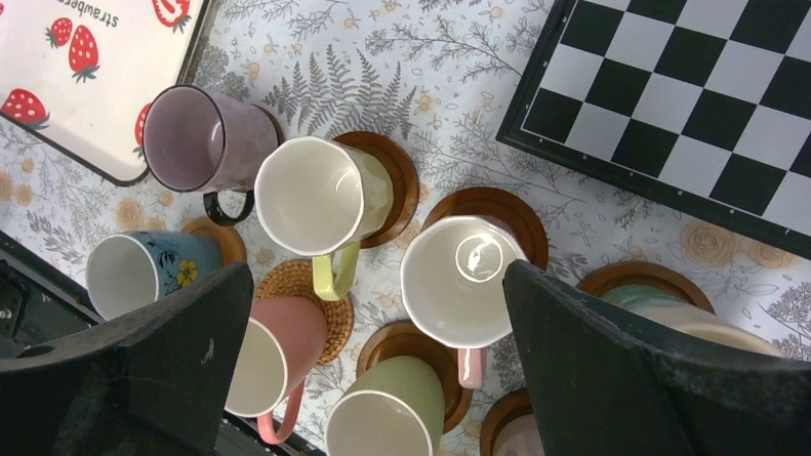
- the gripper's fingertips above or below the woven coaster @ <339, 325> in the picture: above
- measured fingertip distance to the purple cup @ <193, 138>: 35 centimetres
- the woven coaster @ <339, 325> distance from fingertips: 30 centimetres
